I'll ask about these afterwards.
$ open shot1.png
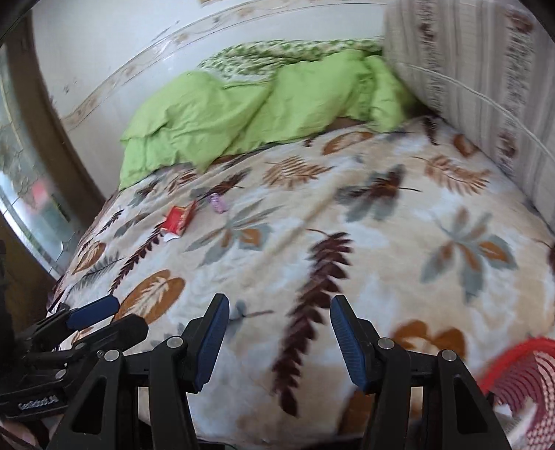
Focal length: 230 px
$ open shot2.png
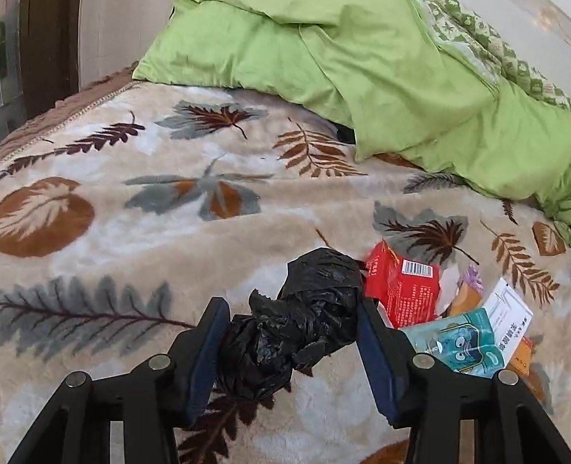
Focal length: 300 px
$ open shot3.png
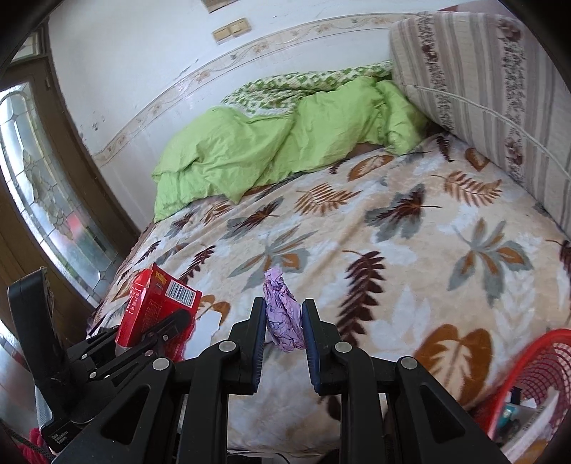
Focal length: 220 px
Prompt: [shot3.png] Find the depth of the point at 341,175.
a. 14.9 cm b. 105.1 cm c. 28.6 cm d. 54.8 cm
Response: d

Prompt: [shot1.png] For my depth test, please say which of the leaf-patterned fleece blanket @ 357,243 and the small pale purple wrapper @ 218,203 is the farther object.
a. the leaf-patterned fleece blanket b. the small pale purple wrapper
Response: b

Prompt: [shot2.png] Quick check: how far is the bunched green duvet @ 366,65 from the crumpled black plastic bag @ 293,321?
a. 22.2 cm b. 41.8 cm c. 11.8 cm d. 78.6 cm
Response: b

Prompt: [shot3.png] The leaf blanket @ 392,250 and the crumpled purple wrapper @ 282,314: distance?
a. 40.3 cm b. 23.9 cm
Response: b

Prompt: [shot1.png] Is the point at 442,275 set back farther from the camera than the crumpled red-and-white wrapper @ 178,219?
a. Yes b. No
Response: b

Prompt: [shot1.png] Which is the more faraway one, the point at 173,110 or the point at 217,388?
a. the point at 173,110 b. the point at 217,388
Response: a

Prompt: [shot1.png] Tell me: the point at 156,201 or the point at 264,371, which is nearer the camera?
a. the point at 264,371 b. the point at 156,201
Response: a

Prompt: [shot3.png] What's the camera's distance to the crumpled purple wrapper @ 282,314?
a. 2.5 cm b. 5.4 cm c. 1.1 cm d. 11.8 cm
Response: d

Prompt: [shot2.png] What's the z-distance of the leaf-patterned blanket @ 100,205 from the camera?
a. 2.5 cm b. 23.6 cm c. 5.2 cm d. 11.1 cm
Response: b

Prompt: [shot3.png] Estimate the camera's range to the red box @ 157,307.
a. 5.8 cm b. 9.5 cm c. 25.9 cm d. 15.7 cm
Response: d

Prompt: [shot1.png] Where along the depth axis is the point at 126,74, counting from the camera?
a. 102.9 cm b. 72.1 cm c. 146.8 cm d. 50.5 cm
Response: b

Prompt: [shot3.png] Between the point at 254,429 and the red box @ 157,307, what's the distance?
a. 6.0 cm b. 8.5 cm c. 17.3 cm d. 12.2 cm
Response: c

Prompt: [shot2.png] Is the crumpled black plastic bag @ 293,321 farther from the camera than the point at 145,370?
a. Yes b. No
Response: a

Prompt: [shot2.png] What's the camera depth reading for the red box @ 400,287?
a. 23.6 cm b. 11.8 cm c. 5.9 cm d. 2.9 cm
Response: a

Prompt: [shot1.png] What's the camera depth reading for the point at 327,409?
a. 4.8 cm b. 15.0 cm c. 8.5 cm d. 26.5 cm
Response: b

